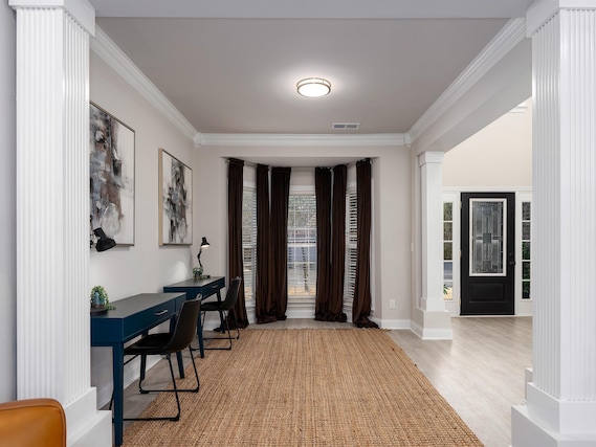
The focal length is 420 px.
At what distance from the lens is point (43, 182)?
1932mm

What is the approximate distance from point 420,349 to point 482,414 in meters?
1.87

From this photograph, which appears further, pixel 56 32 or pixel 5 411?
pixel 56 32

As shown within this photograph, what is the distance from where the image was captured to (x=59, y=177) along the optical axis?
1.94 meters

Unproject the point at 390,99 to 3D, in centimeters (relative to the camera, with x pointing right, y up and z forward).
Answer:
(98, 132, 447)

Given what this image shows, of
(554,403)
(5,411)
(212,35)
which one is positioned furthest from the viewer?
(212,35)

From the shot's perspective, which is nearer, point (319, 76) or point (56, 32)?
point (56, 32)

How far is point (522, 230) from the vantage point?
7076 mm

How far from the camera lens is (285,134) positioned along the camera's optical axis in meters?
5.93

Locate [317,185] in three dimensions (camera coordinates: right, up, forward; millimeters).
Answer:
(321, 604, 6743)

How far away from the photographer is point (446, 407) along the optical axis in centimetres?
310

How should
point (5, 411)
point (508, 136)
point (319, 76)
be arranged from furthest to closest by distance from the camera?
point (508, 136)
point (319, 76)
point (5, 411)

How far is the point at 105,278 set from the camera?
3257 millimetres

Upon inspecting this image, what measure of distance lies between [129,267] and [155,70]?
173cm

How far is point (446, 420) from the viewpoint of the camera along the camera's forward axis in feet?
9.44

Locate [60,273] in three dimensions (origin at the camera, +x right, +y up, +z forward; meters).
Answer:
(-1.07, -0.23, 1.94)

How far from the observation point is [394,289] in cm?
599

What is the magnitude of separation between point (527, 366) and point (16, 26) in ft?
15.6

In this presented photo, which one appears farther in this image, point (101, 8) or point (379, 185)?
point (379, 185)

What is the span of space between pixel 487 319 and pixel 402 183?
9.00 ft

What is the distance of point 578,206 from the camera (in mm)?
1892

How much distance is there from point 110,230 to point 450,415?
2.87 m

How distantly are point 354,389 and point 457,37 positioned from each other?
288 cm
